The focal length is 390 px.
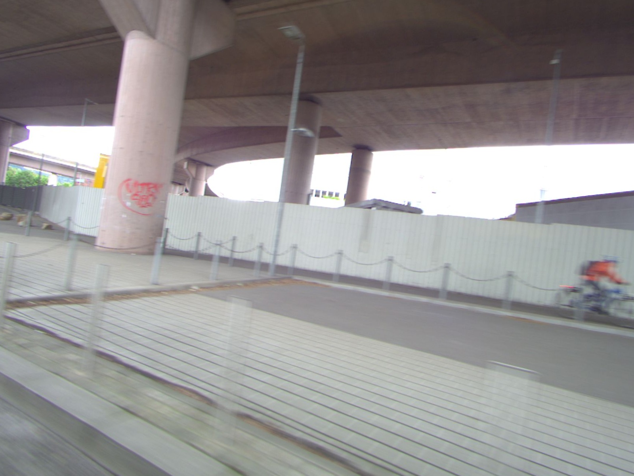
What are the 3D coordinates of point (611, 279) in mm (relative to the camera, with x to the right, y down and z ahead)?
(7053, 954, 9131)

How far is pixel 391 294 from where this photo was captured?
10229 millimetres

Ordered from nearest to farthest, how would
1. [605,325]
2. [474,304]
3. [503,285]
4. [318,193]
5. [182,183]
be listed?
[605,325]
[474,304]
[503,285]
[318,193]
[182,183]

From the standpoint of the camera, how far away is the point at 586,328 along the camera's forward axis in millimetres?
8323

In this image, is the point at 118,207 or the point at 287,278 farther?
the point at 118,207

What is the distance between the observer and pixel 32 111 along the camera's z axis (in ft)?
140

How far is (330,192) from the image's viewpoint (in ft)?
217

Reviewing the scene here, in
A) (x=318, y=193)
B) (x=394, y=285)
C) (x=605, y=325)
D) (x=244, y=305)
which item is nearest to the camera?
(x=244, y=305)

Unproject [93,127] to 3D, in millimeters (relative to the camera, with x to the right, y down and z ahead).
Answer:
(-25018, -11794, 44903)

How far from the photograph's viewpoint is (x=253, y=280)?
10032mm

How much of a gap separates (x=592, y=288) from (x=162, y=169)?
1304 cm

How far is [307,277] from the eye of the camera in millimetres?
12661

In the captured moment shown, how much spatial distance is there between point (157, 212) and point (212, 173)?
43.3 meters

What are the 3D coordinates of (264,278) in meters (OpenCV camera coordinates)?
(-1.41, 1.06, 10.57)

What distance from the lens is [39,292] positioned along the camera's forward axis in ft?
20.3

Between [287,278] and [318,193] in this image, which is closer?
[287,278]

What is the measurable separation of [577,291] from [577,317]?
656 mm

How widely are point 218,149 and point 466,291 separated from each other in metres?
38.1

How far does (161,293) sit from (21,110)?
4752 centimetres

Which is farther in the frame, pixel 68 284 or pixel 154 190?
pixel 154 190

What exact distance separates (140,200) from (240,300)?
701 cm

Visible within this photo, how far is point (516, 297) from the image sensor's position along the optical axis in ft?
40.4

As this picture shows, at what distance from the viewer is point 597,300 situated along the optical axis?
9.32 m
